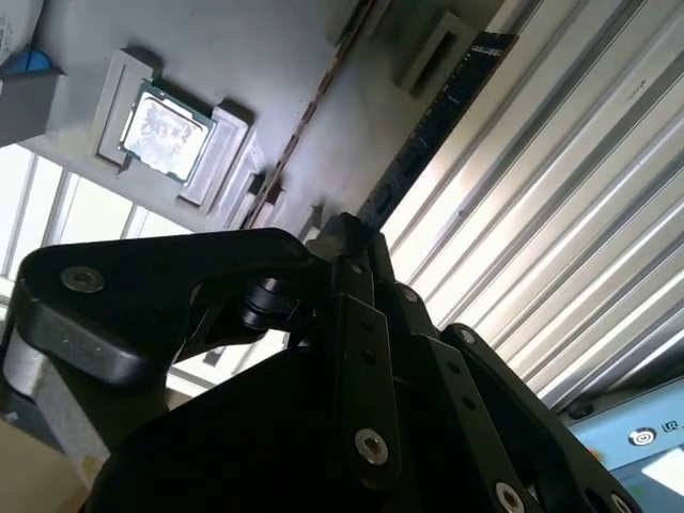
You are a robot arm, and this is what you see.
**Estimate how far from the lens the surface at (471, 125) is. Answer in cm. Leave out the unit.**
22

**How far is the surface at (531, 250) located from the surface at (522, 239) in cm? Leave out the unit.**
1

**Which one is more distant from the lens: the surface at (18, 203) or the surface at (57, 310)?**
surface at (18, 203)

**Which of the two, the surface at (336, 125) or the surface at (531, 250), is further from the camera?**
surface at (531, 250)

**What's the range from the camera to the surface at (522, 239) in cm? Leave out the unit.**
25

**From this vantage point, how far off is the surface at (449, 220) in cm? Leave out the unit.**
24

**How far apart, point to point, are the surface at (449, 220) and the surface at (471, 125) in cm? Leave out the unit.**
5

